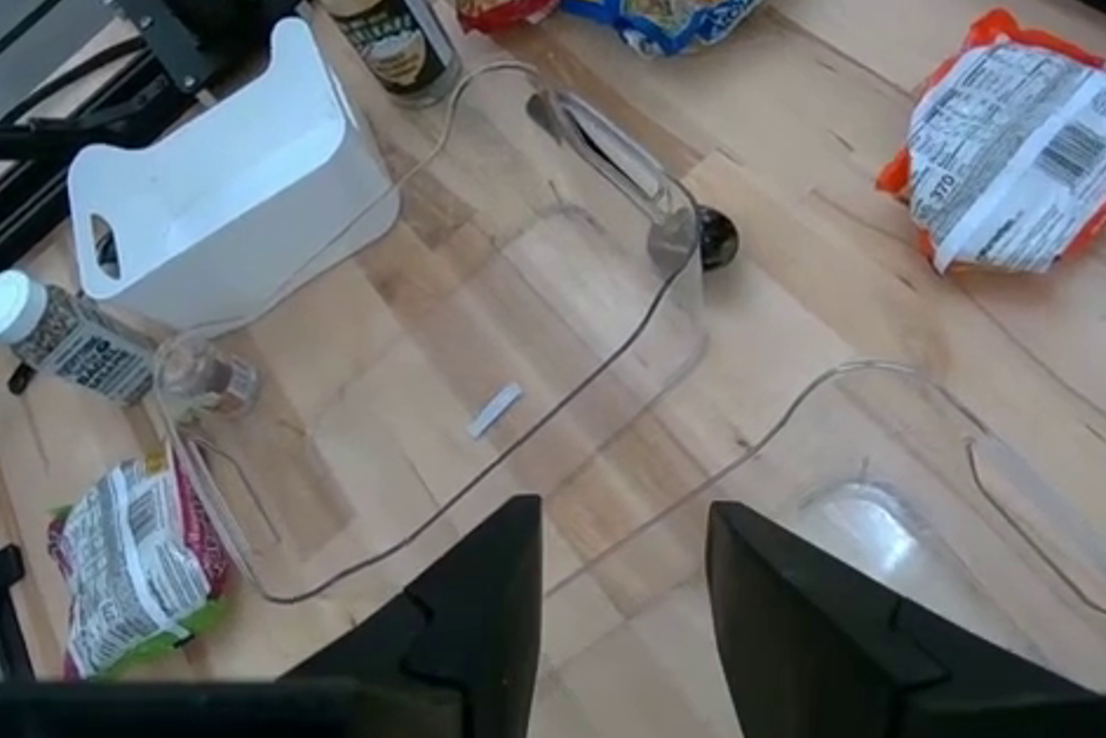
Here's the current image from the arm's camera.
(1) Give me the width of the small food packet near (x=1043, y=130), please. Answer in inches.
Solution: 4.3 inches.
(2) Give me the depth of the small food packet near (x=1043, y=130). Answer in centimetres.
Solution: 35.5 centimetres.
